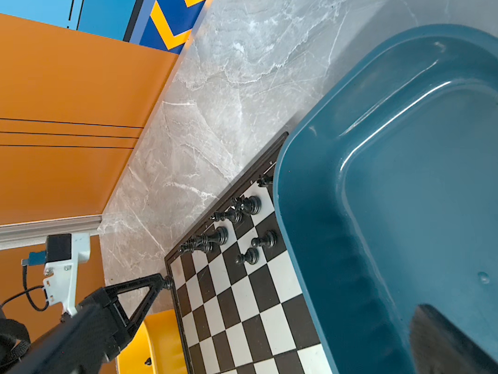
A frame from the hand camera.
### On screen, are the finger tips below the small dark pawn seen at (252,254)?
Yes.

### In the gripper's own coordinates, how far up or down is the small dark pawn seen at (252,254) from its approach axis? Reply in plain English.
It's 14.8 centimeters down.

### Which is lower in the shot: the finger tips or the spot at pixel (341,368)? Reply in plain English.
The spot at pixel (341,368) is lower in the shot.

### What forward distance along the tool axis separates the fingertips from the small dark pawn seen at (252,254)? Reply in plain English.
Something like 17.3 centimeters.

